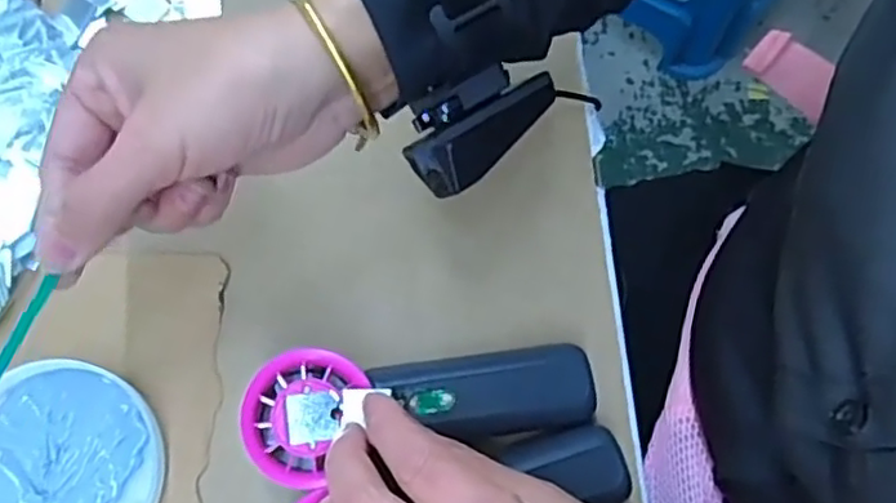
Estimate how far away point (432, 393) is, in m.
0.331
